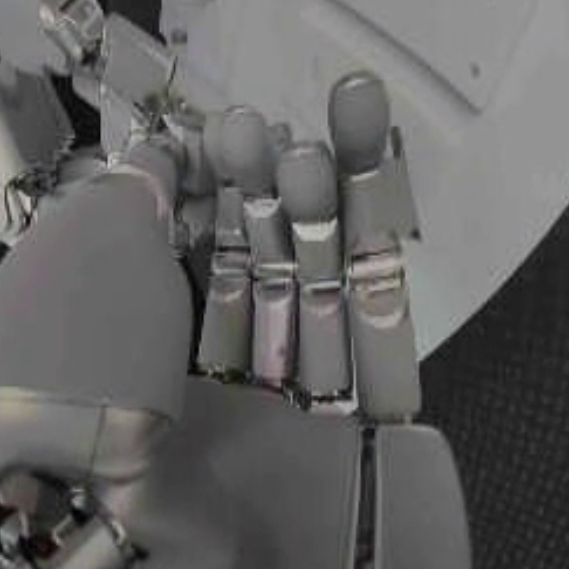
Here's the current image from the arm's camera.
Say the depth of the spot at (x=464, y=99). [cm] ~13.0 centimeters
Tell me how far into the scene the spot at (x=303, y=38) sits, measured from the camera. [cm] ~18.0 centimeters
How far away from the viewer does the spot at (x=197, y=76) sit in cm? ~27.0 centimeters
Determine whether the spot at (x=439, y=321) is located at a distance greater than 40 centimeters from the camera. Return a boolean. false
